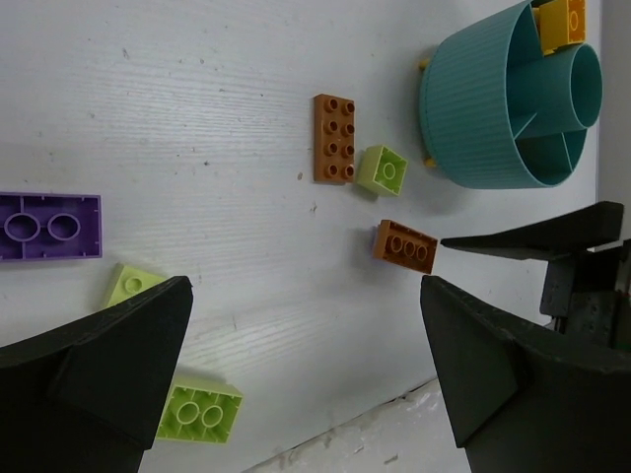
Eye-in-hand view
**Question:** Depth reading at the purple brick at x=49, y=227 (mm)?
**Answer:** 180

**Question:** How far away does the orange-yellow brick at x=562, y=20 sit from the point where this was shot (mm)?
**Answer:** 277

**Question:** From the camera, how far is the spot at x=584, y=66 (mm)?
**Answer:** 304

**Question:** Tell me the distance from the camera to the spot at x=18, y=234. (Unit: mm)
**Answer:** 175

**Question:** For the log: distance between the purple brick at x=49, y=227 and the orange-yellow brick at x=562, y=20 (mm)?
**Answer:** 354

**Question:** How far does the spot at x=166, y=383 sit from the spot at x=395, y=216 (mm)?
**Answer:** 260

